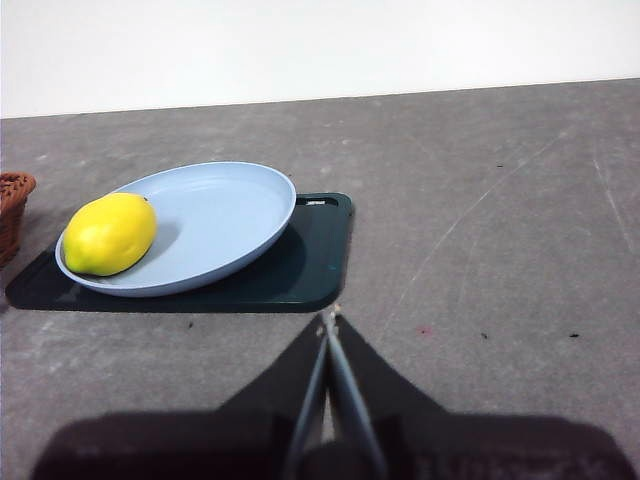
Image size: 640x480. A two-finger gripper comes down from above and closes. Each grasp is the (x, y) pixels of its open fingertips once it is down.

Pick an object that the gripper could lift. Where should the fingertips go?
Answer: [[50, 253], [166, 220]]

